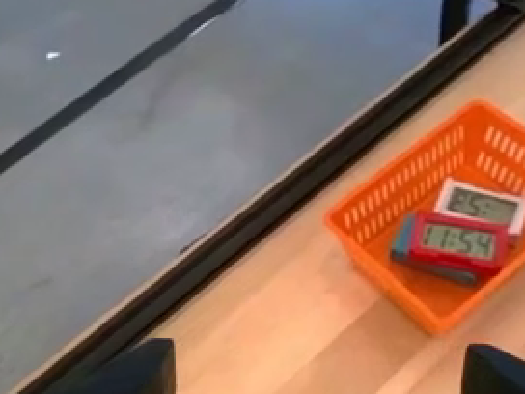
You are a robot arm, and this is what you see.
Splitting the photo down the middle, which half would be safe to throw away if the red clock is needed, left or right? left
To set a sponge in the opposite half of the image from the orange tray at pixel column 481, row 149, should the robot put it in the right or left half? left
